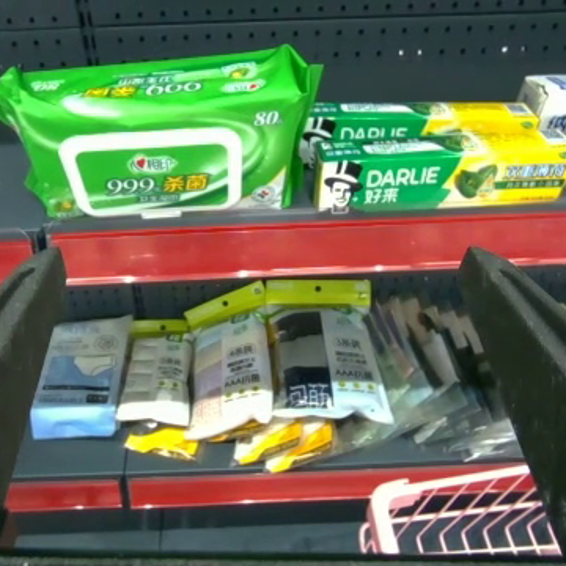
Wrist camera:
> What are the camera-frame x, y, z coordinates of the green wipes pack, in centimetres? The axes are x right, y down, z forward.
[-4.0, -8.9, 32.3]
